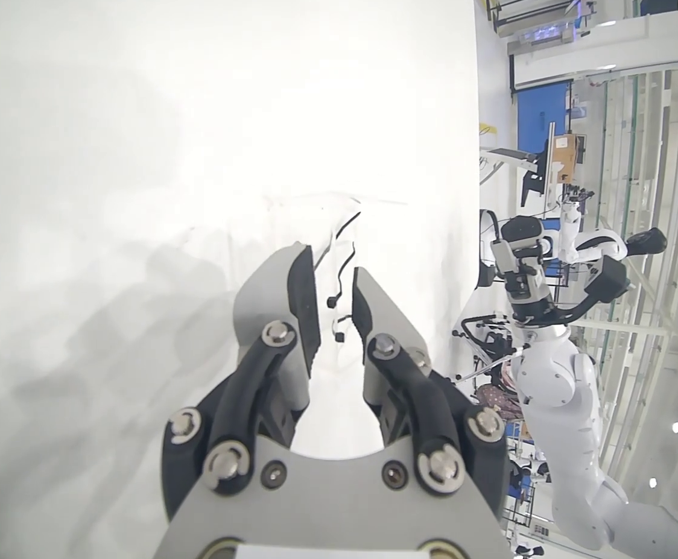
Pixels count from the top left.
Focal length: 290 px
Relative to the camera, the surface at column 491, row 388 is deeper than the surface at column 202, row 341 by 2488 millimeters.
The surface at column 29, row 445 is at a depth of 88 millimeters.
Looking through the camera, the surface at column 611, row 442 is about 5067 millimeters away.
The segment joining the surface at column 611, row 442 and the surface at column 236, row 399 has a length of 7794 millimeters.
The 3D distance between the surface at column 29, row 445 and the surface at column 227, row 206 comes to 116 millimeters.
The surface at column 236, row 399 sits 73 millimeters from the camera.
